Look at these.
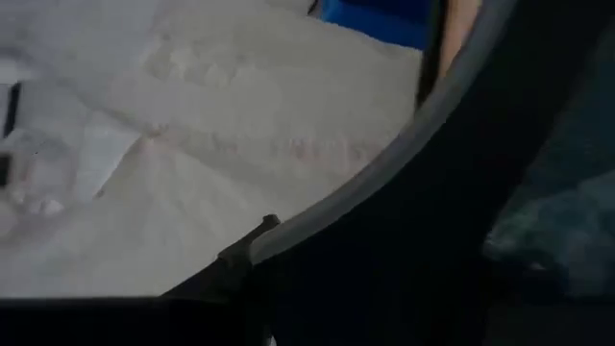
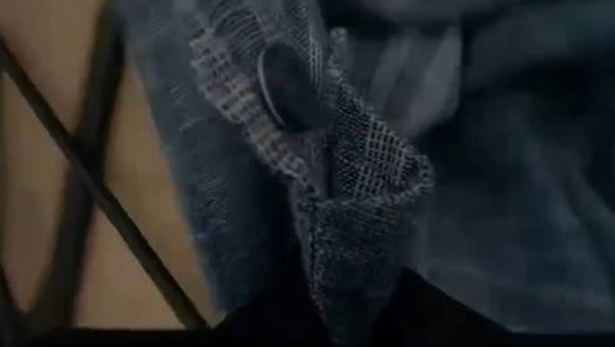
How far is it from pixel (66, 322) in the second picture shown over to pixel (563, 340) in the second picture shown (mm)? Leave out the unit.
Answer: 254
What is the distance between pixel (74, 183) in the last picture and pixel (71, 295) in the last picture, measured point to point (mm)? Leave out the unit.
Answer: 67
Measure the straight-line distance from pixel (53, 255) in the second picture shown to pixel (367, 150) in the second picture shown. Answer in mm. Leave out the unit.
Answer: 227
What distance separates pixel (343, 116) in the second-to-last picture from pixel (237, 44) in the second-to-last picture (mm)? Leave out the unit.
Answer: 184
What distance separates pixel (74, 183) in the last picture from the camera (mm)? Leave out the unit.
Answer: 243
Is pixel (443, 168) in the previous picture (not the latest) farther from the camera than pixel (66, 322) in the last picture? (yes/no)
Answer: No
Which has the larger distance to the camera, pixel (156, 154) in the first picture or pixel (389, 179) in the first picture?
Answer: pixel (156, 154) in the first picture
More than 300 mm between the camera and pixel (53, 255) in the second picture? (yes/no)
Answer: No
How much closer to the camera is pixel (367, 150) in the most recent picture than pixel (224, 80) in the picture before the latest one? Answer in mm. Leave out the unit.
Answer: 327
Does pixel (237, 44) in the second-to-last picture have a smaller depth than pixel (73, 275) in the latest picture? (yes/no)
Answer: No
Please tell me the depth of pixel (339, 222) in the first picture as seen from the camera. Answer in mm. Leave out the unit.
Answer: 67
